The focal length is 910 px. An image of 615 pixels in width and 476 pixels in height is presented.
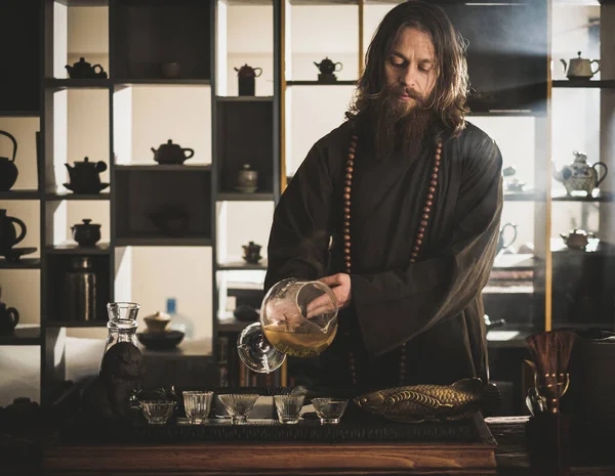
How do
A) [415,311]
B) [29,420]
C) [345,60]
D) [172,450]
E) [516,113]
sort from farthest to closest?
[345,60] → [516,113] → [29,420] → [415,311] → [172,450]

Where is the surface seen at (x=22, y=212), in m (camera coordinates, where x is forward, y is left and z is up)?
(6.04, 1.90, 0.17)

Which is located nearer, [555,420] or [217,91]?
[555,420]

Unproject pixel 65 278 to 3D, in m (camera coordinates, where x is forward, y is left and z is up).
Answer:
(4.30, 1.14, -0.19)

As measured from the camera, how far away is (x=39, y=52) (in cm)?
443

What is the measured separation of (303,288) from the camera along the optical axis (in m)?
1.57

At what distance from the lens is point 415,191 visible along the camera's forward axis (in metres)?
2.11

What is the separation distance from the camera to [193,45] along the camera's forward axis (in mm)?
4516

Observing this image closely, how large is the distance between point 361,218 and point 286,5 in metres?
2.38

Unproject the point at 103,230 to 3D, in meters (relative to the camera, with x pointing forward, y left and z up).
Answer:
(6.25, 1.40, 0.05)

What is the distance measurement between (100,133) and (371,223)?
456cm

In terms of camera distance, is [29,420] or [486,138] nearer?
[486,138]

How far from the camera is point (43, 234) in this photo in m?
4.24

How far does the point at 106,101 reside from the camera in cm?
641

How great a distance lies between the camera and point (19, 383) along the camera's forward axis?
4539mm

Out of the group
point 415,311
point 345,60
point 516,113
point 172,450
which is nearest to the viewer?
point 172,450

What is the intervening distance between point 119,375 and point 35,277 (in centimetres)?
449

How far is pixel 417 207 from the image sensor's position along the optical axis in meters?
2.10

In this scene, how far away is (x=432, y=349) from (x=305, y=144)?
3.24m

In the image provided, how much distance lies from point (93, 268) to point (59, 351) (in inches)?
17.2

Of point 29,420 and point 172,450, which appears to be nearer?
point 172,450

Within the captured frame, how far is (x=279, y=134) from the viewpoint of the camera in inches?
169

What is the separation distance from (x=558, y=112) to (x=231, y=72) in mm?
2301
